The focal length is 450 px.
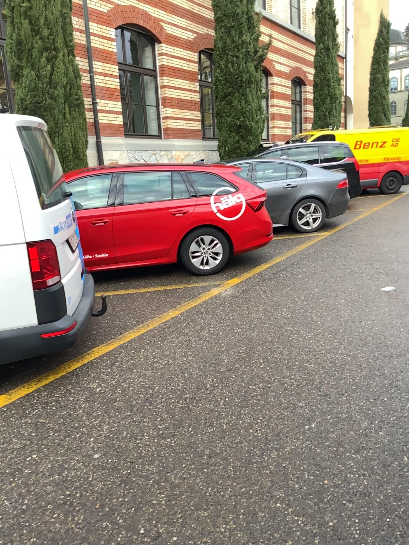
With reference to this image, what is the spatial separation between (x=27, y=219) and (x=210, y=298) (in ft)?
8.00

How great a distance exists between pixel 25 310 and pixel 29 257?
36cm

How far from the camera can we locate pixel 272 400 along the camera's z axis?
2850mm

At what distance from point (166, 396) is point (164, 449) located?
0.56 m

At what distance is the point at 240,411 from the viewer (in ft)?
9.05

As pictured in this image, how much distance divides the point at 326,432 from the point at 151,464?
97 centimetres

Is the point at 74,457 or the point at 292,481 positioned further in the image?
the point at 74,457

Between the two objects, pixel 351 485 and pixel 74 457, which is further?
pixel 74 457

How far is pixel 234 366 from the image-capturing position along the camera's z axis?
11.0 feet

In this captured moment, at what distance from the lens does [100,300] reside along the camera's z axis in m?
4.98

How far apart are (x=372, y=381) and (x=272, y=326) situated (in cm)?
120

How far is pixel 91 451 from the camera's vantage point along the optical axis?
8.09 feet

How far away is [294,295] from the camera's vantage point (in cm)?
486

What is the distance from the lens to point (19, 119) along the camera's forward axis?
116 inches

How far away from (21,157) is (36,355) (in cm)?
160

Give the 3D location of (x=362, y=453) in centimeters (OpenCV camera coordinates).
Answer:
(81, 96, 231)

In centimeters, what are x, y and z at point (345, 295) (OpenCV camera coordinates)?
(148, 31, 473)

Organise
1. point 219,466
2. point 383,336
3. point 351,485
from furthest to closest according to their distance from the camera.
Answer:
point 383,336, point 219,466, point 351,485

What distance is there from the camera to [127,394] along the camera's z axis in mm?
3039

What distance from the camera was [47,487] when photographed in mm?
2215

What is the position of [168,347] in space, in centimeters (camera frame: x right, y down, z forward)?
(-29, 67, 374)

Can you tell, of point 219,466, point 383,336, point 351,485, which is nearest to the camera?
point 351,485

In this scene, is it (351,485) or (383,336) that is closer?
(351,485)
